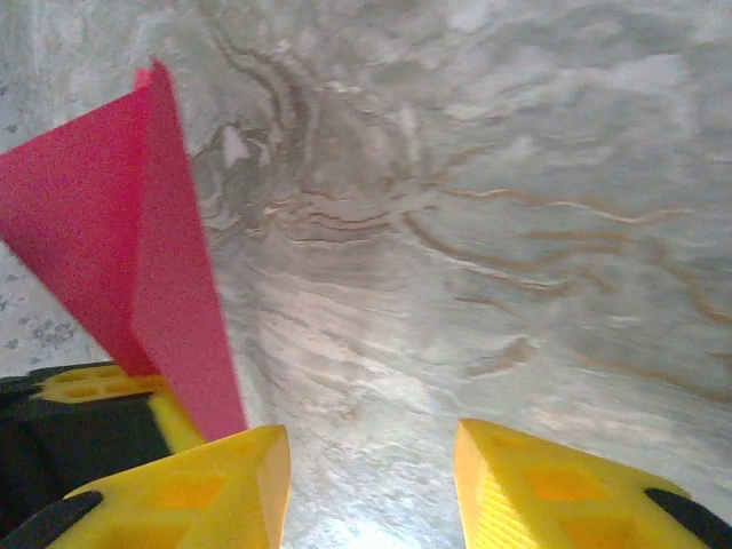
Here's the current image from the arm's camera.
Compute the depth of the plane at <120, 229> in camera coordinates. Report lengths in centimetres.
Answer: 15.2 cm
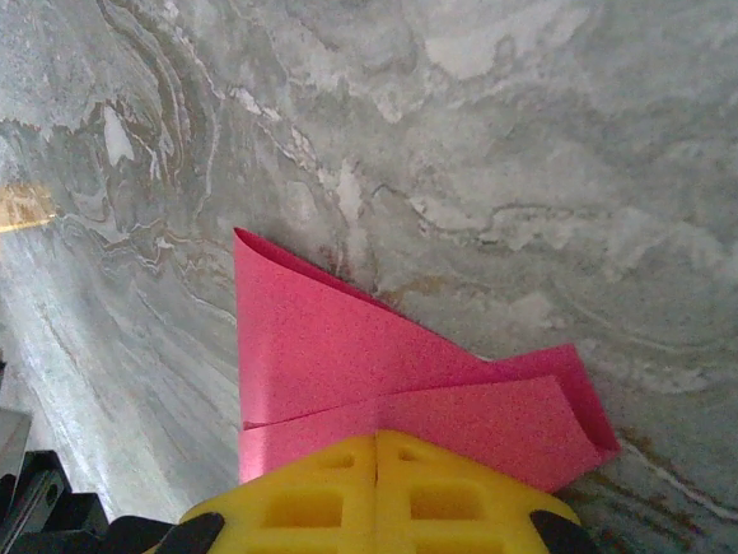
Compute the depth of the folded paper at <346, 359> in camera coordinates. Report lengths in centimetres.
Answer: 9.3 cm
